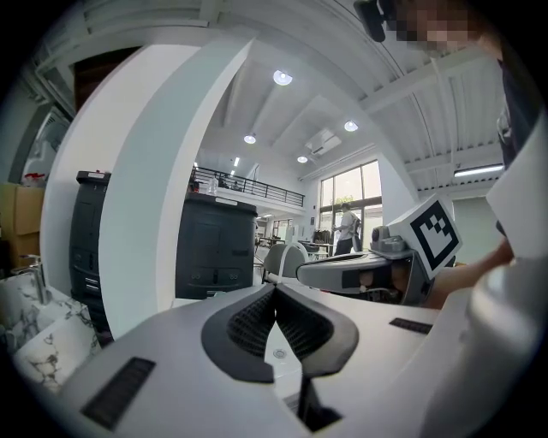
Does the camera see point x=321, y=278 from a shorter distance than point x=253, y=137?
yes
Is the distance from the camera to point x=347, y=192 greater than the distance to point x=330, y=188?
no
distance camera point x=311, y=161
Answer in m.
6.45 m
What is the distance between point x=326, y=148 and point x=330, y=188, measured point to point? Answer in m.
2.04 m
